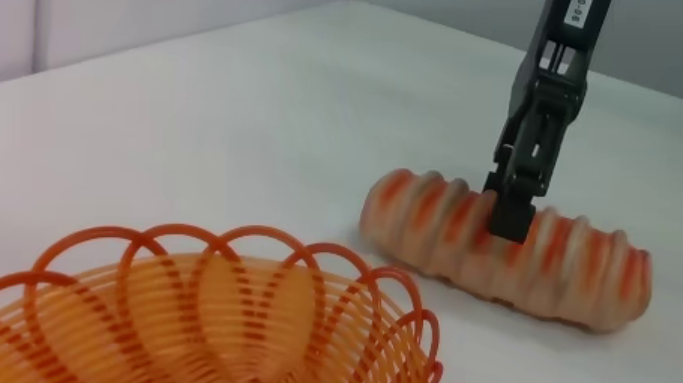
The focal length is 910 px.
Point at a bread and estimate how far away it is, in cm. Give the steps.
Pixel: (577, 274)
Opposite edges: (364, 205), (650, 296)
Size in the image = √((650 - 364)² + (296 - 205)²) = 300 px
Actual size ≈ 13.9 cm
Distance from the camera = focal length × actual size / size in the image = 910 × 13.9 / 300 = 42.2 cm
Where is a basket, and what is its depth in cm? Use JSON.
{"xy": [216, 365], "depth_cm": 32.3}
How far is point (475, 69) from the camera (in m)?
0.769
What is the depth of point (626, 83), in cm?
82.1
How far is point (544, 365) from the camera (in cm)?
38.3
